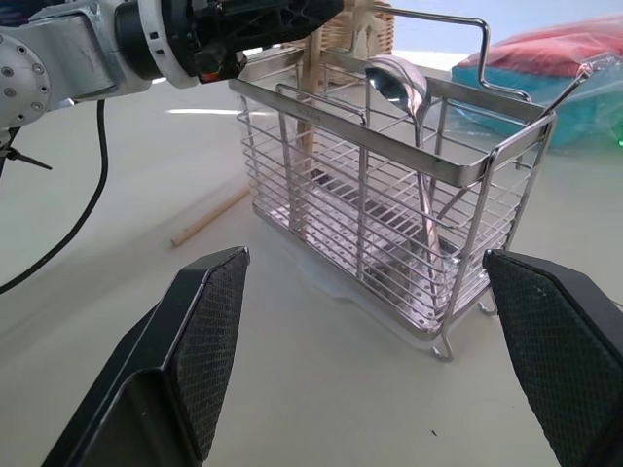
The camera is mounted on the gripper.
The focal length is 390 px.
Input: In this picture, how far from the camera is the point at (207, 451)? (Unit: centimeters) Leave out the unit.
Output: 7.0
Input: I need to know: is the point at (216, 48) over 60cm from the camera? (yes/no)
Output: No.
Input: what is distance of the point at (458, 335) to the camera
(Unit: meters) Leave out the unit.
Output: 0.263
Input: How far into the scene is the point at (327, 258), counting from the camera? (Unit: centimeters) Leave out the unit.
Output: 31.1
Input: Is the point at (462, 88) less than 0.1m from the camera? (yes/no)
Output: No.
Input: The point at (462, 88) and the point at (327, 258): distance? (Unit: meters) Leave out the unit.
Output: 0.156
